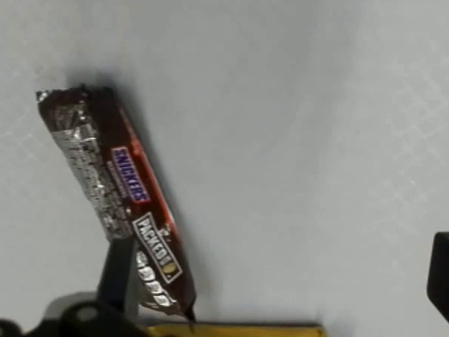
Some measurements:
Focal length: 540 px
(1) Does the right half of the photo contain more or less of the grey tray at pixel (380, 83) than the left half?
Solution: more
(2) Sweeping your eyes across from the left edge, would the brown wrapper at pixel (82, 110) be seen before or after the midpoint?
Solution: before
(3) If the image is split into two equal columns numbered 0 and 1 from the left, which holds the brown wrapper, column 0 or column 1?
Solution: column 0
